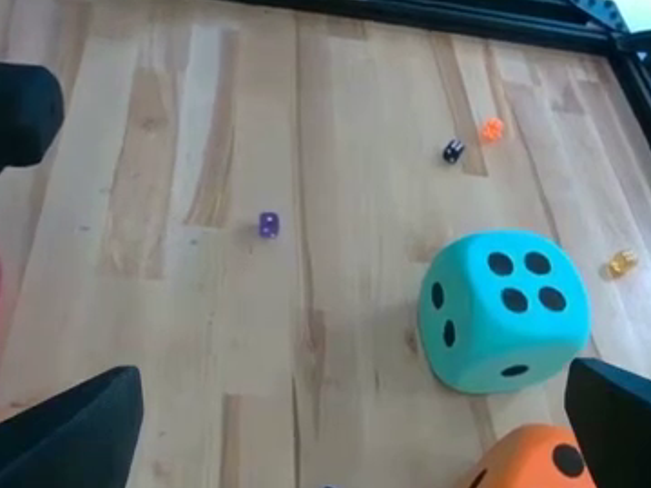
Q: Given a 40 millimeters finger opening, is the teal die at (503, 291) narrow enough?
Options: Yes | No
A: No
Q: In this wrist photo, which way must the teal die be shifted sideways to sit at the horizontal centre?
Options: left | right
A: left
